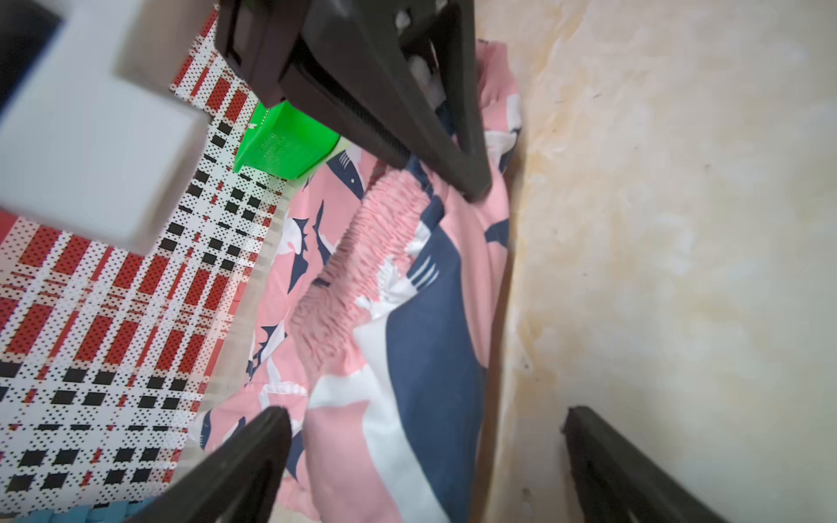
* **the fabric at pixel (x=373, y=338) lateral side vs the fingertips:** Left.
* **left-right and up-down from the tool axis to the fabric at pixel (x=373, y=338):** Left: 0.016 meters and up: 0.025 meters.
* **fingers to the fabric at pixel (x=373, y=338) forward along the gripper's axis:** 0.010 meters.
